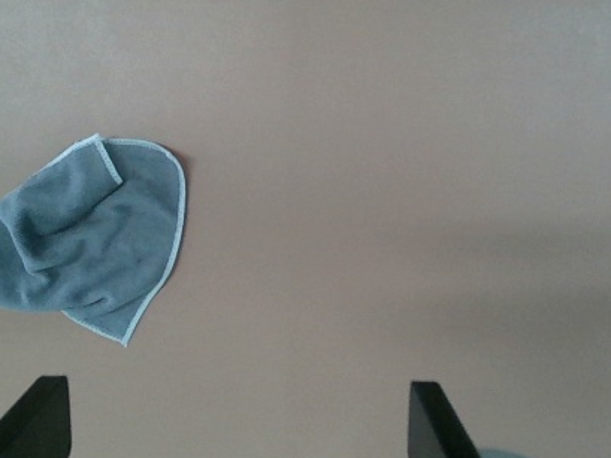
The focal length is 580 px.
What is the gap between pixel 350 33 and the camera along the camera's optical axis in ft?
1.790

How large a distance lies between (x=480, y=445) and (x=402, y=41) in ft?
1.385

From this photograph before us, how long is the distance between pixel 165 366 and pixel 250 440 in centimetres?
12.0

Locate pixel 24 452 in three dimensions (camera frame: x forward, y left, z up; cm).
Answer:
(12.5, 6.0, -4.8)

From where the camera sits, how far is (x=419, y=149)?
0.567m

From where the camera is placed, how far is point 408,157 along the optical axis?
1.864 ft

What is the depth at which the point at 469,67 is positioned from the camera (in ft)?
1.807

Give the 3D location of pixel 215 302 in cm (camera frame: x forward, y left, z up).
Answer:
(60.0, 9.3, -7.4)

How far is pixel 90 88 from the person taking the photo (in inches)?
22.01

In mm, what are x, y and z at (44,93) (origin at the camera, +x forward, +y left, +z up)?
(560, 263, 136)

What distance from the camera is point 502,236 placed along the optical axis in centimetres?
58.3

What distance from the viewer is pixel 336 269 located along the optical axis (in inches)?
23.27

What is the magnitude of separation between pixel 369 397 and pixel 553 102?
1.144ft

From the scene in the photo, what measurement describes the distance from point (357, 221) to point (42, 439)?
46.4 cm

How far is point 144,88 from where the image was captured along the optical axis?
1.832 feet

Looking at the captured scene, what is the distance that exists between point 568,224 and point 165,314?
0.416 metres

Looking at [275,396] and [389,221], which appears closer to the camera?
[389,221]

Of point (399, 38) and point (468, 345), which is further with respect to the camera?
point (468, 345)

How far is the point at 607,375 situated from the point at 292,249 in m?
0.345

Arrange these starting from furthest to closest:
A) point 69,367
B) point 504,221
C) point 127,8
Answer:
point 69,367, point 504,221, point 127,8

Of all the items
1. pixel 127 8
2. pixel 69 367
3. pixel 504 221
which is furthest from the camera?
pixel 69 367

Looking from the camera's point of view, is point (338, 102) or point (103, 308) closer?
point (338, 102)

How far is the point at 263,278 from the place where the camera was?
594 mm
